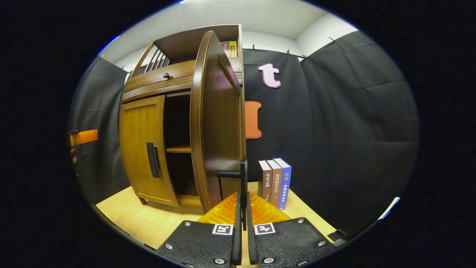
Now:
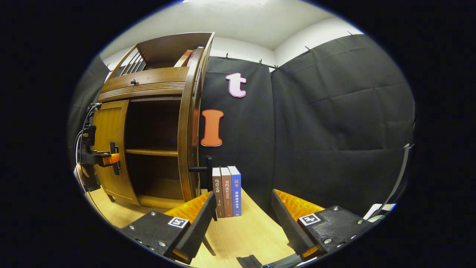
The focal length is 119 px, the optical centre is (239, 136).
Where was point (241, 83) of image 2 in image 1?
[275, 73]
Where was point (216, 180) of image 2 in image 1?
[267, 174]
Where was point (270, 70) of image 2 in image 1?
[299, 59]
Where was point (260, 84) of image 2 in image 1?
[292, 74]
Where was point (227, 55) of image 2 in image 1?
[253, 46]
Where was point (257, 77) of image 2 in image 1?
[289, 67]
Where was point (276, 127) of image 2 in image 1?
[313, 117]
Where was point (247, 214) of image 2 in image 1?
[290, 208]
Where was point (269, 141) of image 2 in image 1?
[308, 131]
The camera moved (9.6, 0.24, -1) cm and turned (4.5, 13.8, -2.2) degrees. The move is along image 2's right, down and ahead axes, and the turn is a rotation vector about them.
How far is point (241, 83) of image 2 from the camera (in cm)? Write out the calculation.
Same point in image 1: (275, 73)
Lens distortion: too large to triangulate
Depth by eye ≈ 105.0 cm
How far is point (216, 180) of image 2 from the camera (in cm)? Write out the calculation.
Same point in image 1: (267, 174)
Lens distortion: too large to triangulate
Depth by eye ≈ 47.0 cm
